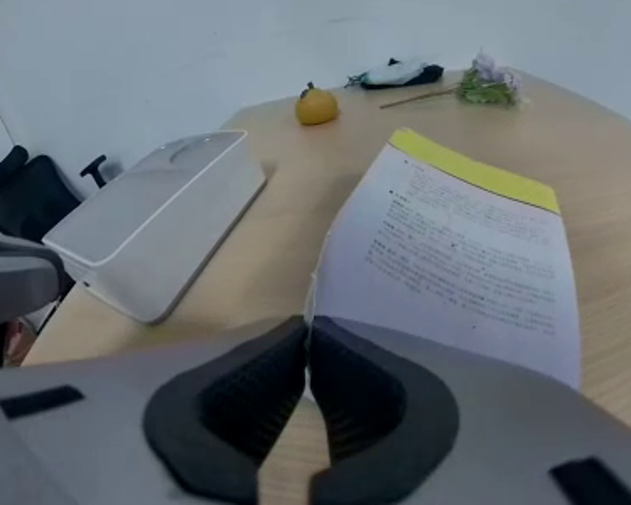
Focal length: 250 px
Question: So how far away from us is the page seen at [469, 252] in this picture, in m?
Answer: 0.187m

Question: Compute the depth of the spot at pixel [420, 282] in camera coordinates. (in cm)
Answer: 18.3cm

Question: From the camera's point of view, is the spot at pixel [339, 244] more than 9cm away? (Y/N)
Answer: Y

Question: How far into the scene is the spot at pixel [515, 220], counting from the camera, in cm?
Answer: 19.4cm

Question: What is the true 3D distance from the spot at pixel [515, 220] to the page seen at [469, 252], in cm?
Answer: 6.3cm

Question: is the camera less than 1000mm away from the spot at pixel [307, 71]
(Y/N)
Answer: Y

